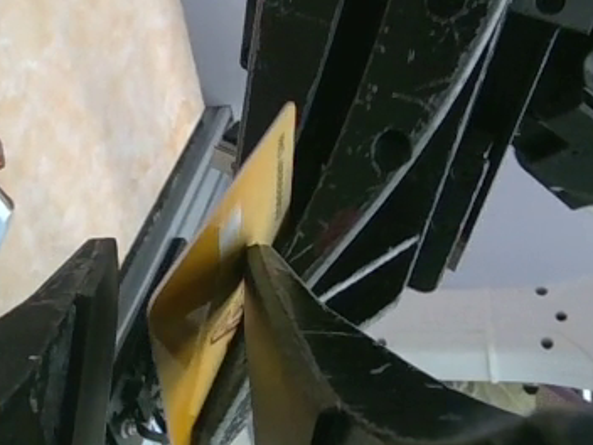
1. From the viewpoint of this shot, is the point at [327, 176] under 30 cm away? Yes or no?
yes
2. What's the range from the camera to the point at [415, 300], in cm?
around 52 cm
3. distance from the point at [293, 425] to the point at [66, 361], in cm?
around 3 cm
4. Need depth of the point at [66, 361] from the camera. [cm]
around 9 cm
